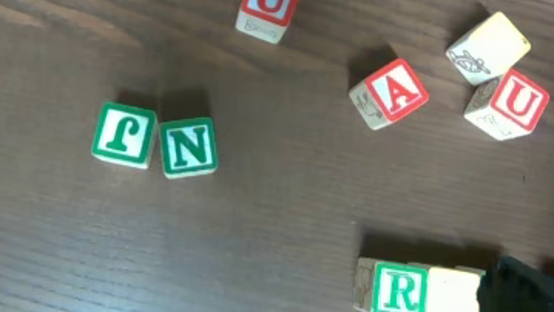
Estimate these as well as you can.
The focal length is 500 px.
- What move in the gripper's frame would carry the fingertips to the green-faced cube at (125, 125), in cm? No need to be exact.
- Left: 6cm, down: 6cm, forward: 17cm.
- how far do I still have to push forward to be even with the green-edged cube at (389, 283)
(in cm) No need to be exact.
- Approx. 13cm.
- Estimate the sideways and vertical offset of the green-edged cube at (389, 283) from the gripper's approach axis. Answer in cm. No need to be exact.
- Right: 9cm, down: 13cm.
